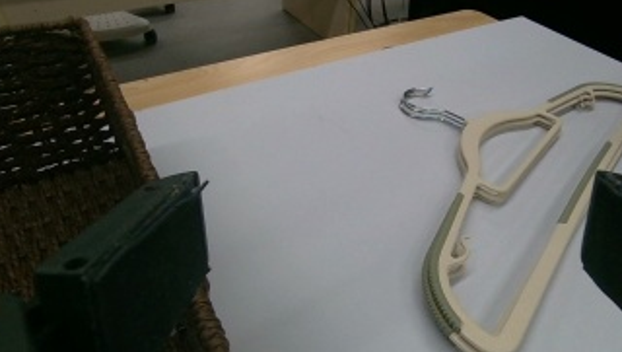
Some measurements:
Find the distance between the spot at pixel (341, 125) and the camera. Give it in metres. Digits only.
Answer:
0.419
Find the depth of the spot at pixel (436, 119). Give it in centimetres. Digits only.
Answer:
43.0
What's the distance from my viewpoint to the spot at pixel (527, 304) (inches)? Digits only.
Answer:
10.3
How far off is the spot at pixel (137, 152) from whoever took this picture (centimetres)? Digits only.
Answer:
18.9
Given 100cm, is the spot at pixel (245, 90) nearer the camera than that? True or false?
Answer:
true
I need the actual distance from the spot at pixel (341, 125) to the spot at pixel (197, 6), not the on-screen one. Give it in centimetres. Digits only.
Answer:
203.9
